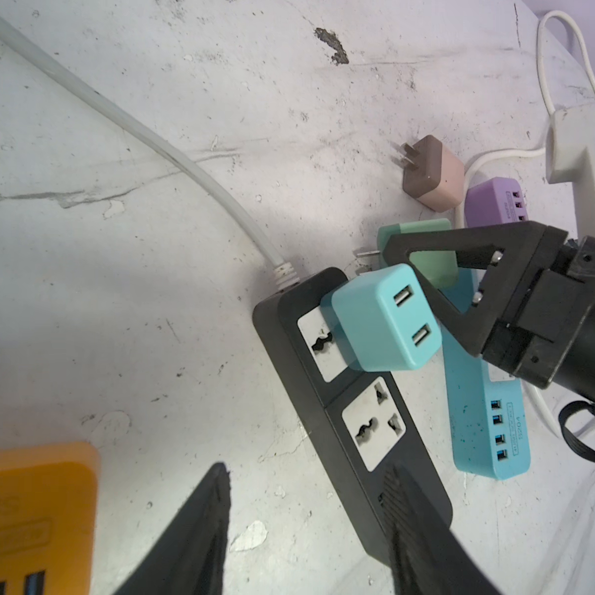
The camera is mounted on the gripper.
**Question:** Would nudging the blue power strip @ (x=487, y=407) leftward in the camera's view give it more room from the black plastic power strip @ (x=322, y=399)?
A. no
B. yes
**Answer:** A

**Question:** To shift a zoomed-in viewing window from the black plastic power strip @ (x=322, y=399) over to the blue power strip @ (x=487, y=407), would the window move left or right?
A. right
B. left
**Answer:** A

